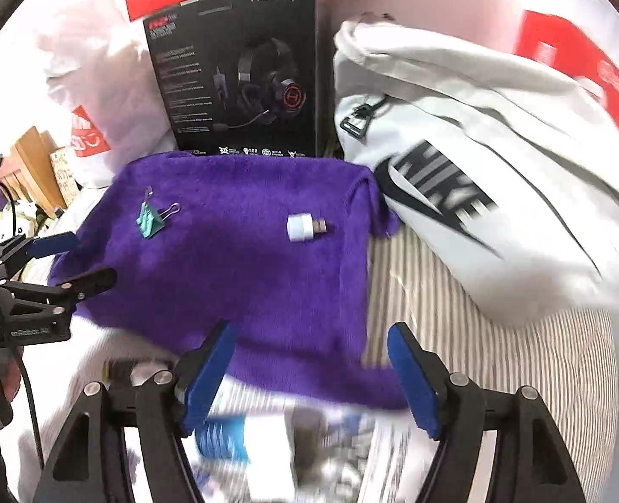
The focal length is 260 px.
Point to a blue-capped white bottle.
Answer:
(242, 436)

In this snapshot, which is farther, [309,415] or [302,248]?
[302,248]

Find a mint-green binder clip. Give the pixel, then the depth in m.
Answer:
[149, 219], 0.252 m

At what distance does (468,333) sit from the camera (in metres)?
0.194

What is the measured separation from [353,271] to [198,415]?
151 millimetres

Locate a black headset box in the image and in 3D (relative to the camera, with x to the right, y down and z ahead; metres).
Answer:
(242, 77), at (-0.074, -0.194, 0.240)

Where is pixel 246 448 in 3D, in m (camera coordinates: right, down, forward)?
(-0.038, 0.118, 0.123)

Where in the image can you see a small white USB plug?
[303,227]

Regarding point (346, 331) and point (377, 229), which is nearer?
point (346, 331)

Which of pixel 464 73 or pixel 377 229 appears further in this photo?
pixel 377 229

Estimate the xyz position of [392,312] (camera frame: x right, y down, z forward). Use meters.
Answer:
(0.070, 0.051, 0.211)

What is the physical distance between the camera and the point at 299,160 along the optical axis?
27.2 centimetres

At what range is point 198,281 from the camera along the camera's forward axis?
0.227 metres

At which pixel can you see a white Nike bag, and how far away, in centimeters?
(477, 172), 16.0 centimeters

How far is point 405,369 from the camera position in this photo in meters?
0.088

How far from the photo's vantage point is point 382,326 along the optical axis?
204 millimetres

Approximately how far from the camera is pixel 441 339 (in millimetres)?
193

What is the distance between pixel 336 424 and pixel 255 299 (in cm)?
12.1

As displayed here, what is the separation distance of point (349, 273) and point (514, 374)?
0.184 metres

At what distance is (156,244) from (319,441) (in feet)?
0.815

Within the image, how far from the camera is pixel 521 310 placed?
160 mm

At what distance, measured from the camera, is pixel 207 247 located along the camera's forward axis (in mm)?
248

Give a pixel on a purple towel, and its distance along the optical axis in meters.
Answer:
[242,267], 0.235 meters
